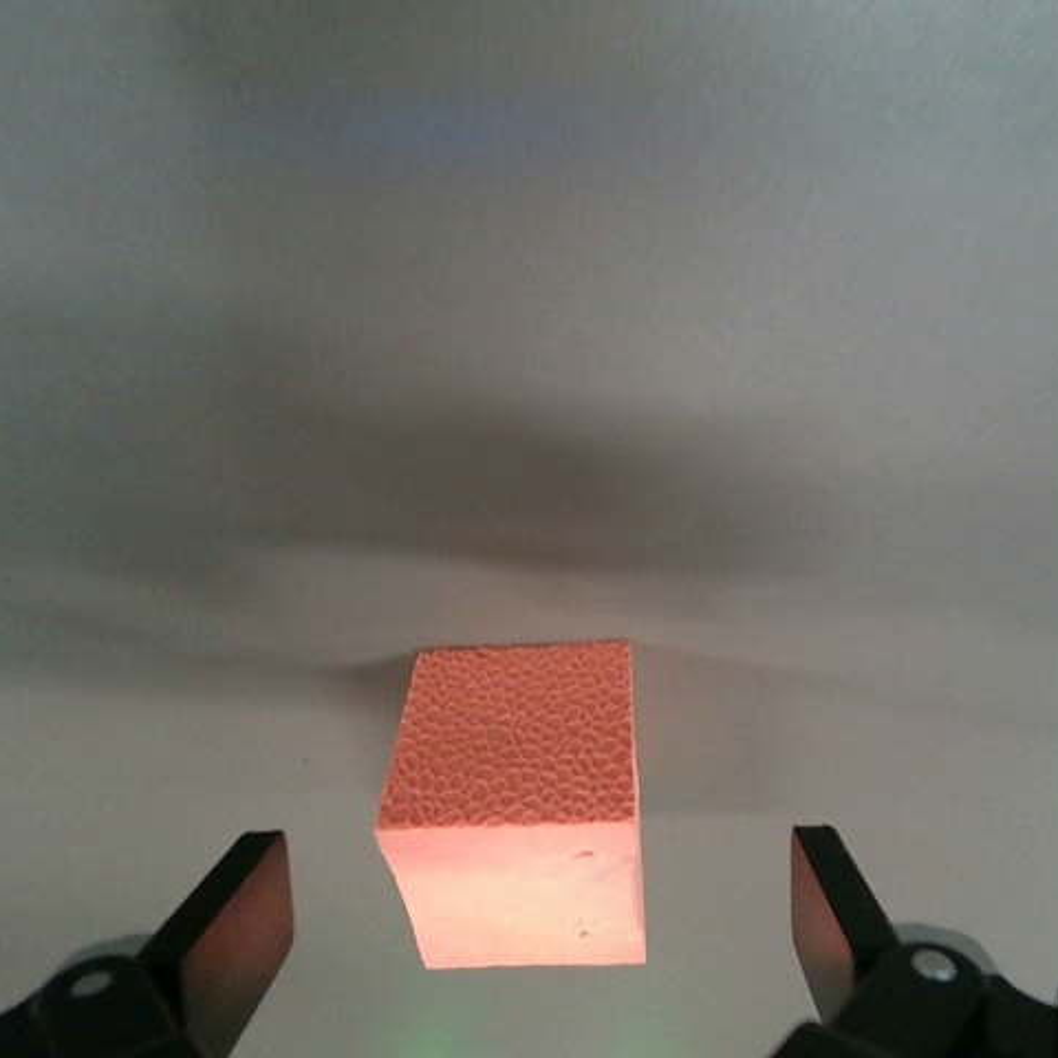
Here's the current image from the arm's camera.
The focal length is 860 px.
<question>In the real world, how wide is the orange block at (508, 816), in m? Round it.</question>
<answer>0.06m</answer>
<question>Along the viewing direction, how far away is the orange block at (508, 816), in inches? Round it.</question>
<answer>8in</answer>
